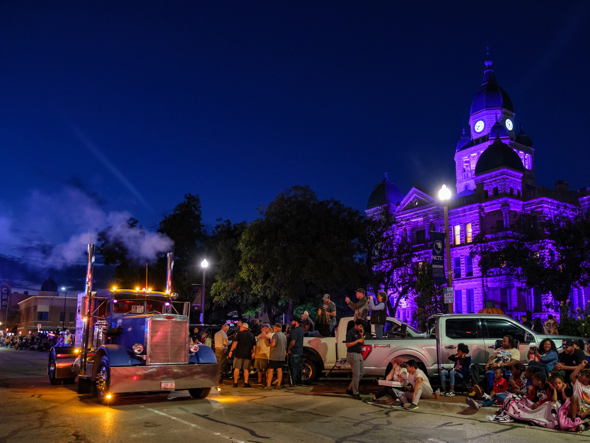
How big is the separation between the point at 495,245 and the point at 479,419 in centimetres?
4665

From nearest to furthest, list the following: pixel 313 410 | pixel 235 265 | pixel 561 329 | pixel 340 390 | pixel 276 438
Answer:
pixel 276 438 < pixel 313 410 < pixel 340 390 < pixel 561 329 < pixel 235 265

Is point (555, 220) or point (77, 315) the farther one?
point (555, 220)

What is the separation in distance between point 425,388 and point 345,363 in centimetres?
400

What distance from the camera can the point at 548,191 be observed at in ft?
202

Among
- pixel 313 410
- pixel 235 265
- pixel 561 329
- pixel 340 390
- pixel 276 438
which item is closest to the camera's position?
pixel 276 438

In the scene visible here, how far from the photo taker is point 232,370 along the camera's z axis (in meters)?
18.7

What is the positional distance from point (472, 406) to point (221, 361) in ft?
27.4

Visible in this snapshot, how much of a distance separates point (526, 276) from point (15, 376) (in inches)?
1631

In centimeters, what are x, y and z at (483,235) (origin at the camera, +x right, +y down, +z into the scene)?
(1863, 140, 5476)

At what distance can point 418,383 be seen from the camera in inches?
455

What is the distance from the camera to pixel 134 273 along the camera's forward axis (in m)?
56.2

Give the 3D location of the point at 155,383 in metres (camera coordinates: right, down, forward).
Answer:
(-2.89, 3.34, 11.68)

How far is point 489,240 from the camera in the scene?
53.3 m

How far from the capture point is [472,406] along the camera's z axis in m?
10.8

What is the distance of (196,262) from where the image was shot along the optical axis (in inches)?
2200

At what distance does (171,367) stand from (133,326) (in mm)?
1467

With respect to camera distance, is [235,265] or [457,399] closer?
[457,399]

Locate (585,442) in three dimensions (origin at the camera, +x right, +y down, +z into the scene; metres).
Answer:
(4.35, 3.31, 8.27)

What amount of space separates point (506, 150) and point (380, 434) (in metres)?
64.6

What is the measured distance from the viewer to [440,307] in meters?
32.6

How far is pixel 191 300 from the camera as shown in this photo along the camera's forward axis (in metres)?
52.6

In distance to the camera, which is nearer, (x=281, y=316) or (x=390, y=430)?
(x=390, y=430)
